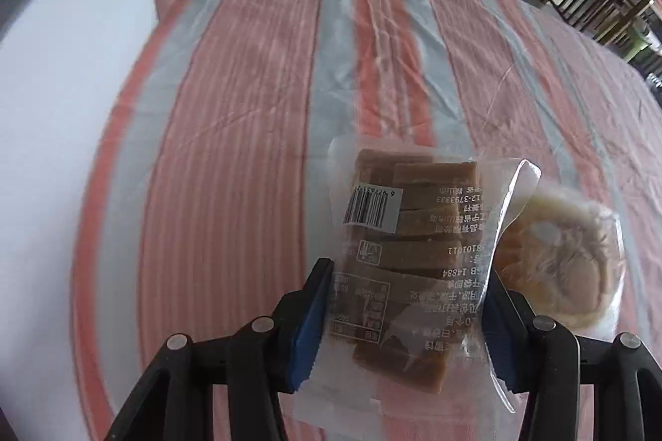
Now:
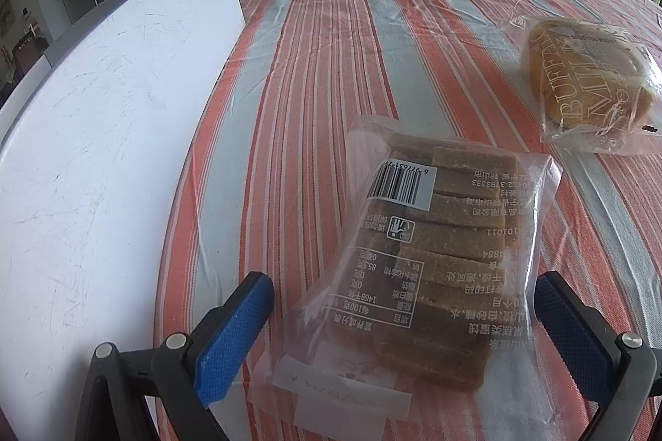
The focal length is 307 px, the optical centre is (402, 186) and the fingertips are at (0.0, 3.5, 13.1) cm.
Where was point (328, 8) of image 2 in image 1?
[264, 26]
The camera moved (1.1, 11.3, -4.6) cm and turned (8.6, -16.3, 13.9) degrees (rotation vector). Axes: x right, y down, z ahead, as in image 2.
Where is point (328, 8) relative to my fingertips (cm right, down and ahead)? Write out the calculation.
In image 1: (264, 26)
Lens distortion: too large to triangulate
Depth by eye: about 25.9 cm
Right of the camera: about -7.2 cm
Down from the camera: about -17.6 cm
From the fingertips = (right, down, depth) - fingertips = (-7.2, -17.6, 25.9) - (0.0, 3.5, 13.1) = (-7.2, -21.1, 12.8) cm
Between the fingers? no
